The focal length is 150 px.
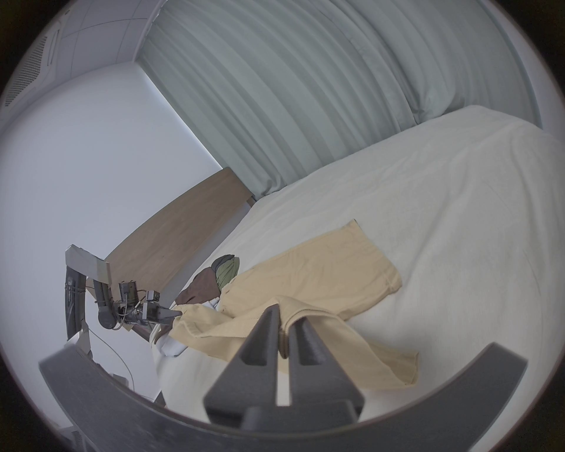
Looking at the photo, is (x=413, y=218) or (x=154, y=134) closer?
(x=413, y=218)

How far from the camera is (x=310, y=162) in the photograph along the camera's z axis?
1142 mm

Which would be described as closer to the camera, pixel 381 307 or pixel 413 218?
pixel 381 307

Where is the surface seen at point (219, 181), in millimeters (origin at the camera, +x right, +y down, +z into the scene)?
(-574, -409, 1309)

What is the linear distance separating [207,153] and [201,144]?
4.72 inches

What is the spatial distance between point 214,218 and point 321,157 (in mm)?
974

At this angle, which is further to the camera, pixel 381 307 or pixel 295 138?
pixel 295 138

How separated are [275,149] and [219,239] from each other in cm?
87.0

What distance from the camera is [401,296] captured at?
0.17 metres

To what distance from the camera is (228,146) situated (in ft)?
4.12

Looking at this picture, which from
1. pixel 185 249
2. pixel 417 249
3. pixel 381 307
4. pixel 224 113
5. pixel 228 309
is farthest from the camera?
pixel 224 113

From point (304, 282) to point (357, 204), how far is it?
0.29 m

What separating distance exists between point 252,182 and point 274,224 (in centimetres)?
82.2

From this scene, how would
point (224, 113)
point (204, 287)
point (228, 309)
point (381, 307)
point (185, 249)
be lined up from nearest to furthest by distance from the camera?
point (381, 307)
point (228, 309)
point (204, 287)
point (185, 249)
point (224, 113)

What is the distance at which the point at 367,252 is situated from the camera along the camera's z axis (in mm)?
276

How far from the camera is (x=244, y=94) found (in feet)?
3.08

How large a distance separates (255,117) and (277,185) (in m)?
0.62

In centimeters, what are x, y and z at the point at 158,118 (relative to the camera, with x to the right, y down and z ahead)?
(-119.5, -104.5, 101.7)

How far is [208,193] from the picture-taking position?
1.21 metres

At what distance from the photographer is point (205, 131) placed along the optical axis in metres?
1.19

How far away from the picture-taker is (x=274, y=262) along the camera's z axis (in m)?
0.46

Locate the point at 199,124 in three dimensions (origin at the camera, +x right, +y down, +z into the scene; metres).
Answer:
(-0.773, -0.960, 1.158)

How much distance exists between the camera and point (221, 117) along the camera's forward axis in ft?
3.65
